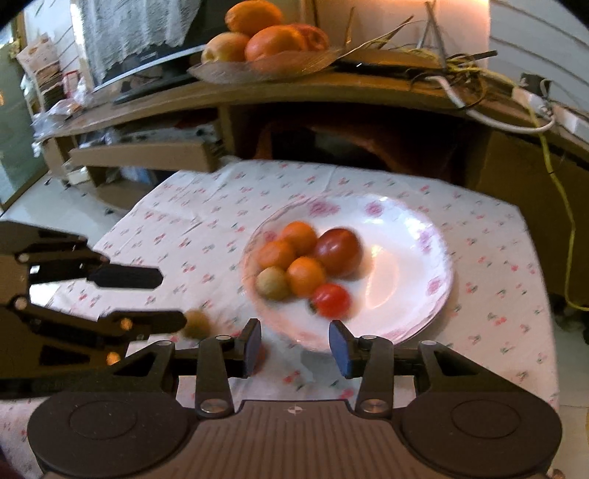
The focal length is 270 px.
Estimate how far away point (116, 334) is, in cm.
11.5
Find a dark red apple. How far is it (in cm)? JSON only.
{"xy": [339, 252], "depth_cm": 22.2}
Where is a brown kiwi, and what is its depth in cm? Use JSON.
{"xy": [273, 283], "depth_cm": 21.5}
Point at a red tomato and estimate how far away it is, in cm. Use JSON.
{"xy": [331, 299], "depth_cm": 20.2}
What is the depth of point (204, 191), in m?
0.388
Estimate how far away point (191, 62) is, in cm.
62.2
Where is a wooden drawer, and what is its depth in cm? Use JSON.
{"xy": [144, 156], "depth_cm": 46.7}
